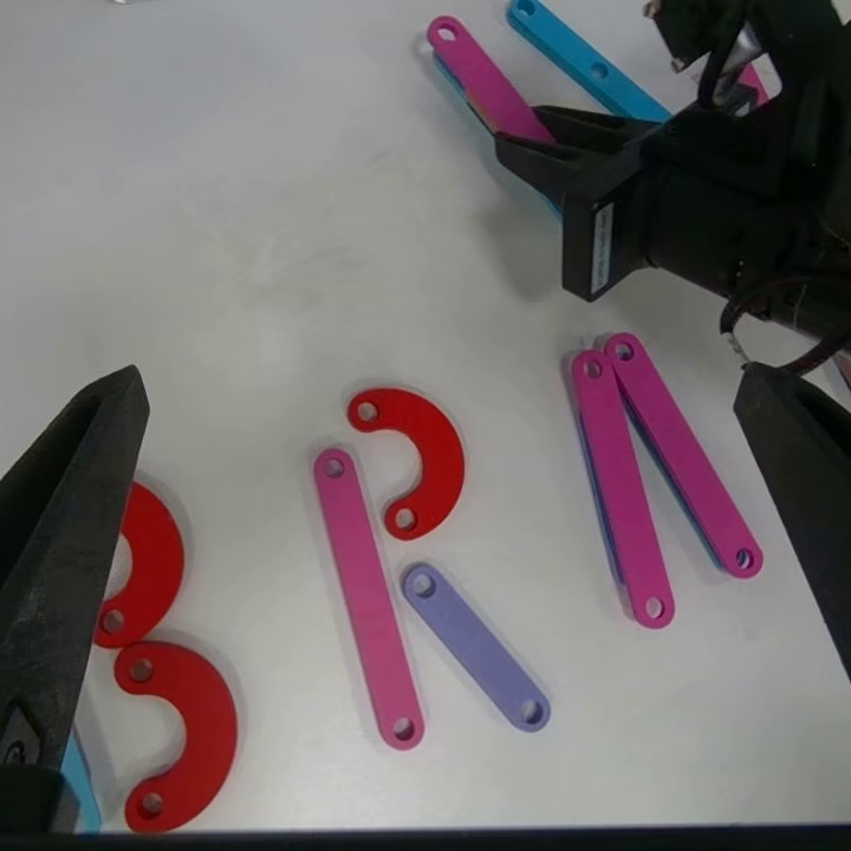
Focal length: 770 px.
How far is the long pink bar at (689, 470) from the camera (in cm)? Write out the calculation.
Actual size ≈ 13.0 cm
Edges: (612, 336), (751, 575)
Size in pixels = sqrt((751 - 612)^2 + (575 - 336)^2) = 276 px
Distance = focal length * actual size / size in pixels = 770 * 13.0 / 276 = 36.3 cm
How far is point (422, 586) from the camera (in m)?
0.334
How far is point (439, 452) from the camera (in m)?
0.342
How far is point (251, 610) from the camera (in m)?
0.318
